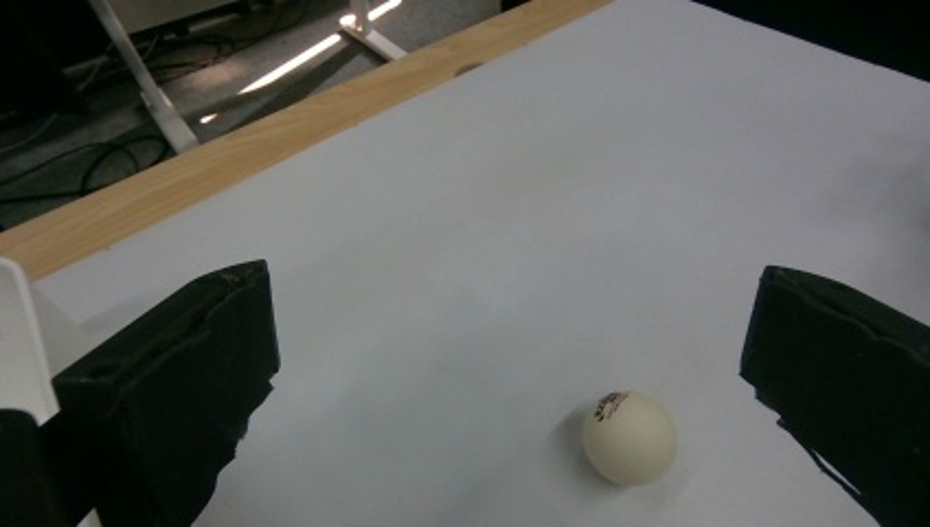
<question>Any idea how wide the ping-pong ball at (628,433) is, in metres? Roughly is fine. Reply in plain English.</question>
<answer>The physical width of the ping-pong ball at (628,433) comes out to 0.04 metres.</answer>
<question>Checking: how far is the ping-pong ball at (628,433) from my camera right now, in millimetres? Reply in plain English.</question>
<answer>The range from the camera to the ping-pong ball at (628,433) is 197 millimetres.</answer>
